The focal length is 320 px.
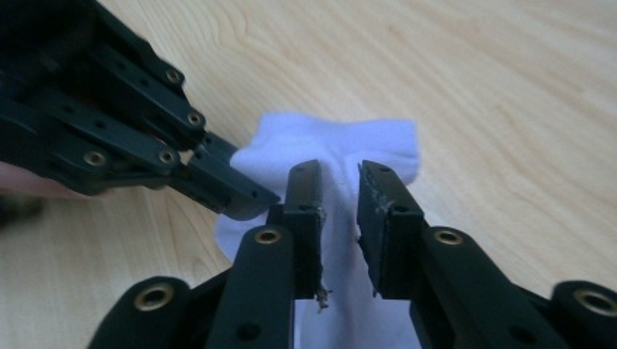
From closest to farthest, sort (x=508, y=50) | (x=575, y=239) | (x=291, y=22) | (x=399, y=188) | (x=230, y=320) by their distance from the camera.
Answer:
1. (x=230, y=320)
2. (x=399, y=188)
3. (x=575, y=239)
4. (x=508, y=50)
5. (x=291, y=22)

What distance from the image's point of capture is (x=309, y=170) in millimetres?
97

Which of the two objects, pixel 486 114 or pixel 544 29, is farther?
pixel 544 29

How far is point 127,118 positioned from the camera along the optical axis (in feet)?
0.45

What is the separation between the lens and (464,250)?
0.217ft

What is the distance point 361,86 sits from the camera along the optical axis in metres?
0.24

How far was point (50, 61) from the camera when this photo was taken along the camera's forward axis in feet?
0.35

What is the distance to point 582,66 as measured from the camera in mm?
239

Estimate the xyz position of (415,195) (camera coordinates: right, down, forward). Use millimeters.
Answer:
(65, 13, 192)

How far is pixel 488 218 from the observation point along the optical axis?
182mm

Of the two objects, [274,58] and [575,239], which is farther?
[274,58]

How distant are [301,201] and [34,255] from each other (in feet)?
0.66

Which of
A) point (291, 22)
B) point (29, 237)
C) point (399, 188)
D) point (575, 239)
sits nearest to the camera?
point (399, 188)

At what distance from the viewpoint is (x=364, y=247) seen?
3.55 inches

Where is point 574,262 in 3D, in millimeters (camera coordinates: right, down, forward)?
(141, 47, 166)

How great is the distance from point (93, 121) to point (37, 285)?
13.3cm

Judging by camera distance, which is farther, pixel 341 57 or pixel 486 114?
pixel 341 57

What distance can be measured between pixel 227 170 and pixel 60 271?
0.453 feet

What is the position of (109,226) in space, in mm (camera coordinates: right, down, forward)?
(-123, 32, 195)

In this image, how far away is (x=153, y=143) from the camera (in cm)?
11.8

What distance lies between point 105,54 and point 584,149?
0.27m

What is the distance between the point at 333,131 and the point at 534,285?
0.14 meters

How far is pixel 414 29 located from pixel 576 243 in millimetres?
202
